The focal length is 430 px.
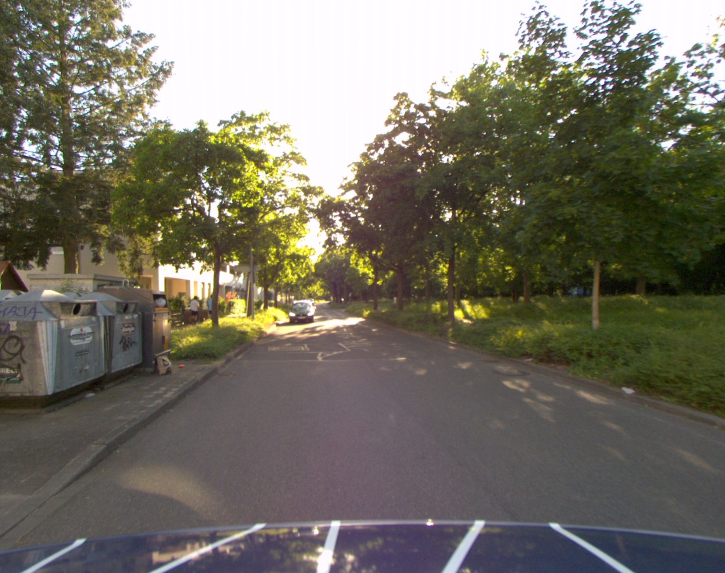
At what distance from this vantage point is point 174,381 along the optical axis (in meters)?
8.34

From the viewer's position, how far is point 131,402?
6.63m

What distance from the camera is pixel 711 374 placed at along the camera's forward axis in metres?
6.18

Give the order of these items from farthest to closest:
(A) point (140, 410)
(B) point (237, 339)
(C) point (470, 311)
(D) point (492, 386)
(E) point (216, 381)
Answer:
(C) point (470, 311) > (B) point (237, 339) > (E) point (216, 381) > (D) point (492, 386) > (A) point (140, 410)

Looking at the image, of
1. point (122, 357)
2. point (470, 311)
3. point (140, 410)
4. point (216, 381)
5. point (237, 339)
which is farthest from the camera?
point (470, 311)

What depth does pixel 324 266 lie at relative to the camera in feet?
236

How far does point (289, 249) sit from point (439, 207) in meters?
18.8

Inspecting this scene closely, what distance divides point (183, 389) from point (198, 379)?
95 centimetres

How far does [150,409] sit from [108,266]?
3129 centimetres

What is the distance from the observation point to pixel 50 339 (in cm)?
520

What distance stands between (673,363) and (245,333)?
13.8 meters

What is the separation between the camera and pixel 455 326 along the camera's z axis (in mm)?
17692

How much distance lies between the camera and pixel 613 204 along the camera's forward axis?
8.88 m

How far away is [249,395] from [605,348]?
271 inches

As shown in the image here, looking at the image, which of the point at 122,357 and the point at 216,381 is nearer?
the point at 122,357

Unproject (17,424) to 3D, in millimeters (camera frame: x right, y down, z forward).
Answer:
(-4461, 1776, 5123)

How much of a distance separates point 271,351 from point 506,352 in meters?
7.49

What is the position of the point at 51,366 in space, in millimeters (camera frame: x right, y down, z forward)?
(-4051, 1040, 5219)

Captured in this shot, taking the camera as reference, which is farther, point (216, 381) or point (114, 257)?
point (114, 257)

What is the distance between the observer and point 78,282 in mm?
19764

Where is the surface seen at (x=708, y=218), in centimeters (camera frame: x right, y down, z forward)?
(674, -131, 889)

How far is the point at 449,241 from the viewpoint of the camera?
20.5m
